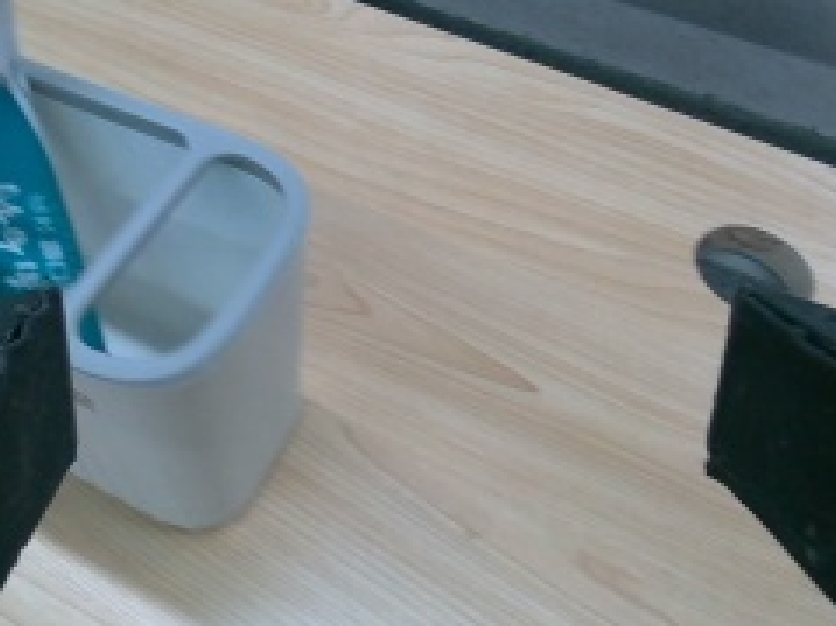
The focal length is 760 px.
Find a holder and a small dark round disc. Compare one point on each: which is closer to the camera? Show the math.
Holder: at (166, 361), depth ≈ 16.5 cm
Small dark round disc: at (753, 260), depth ≈ 33.2 cm
Compare the depths: 16.5 < 33.2
Answer: holder
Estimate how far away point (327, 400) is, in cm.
28.6
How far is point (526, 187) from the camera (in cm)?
35.3
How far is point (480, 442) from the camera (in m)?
0.276
